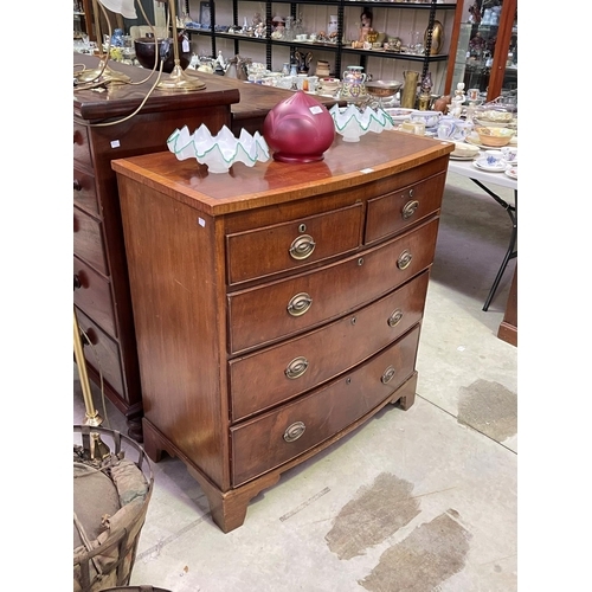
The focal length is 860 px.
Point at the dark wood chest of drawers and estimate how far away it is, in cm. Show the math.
Location: (276, 302)
Edges: (184, 458), (393, 132)
Size in the image = √((393 - 184)² + (458 - 132)²) = 387 px
Actual size ≈ 130.5 cm
Distance = focal length · actual size / size in the image = 860 · 130.5 / 387 = 290.0 cm
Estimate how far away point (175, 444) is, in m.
3.172
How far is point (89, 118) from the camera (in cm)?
274.7
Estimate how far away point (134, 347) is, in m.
3.263
